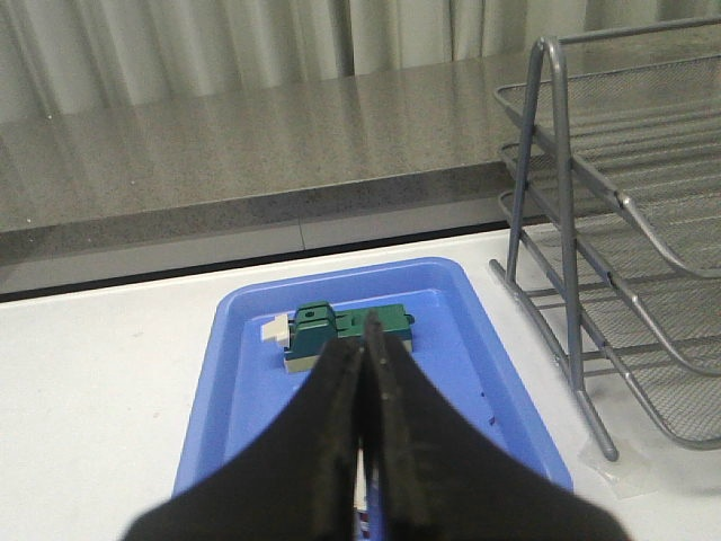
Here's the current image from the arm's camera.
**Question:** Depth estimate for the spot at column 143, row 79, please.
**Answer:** 118.1 centimetres

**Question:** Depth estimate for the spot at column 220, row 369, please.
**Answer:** 50.0 centimetres

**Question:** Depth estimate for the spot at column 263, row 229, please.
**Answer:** 68.8 centimetres

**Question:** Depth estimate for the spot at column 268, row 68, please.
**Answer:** 118.2 centimetres

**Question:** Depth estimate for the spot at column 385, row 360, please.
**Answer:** 10.2 centimetres

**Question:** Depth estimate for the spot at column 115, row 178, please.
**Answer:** 78.1 centimetres

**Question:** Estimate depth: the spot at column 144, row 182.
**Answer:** 75.6 centimetres

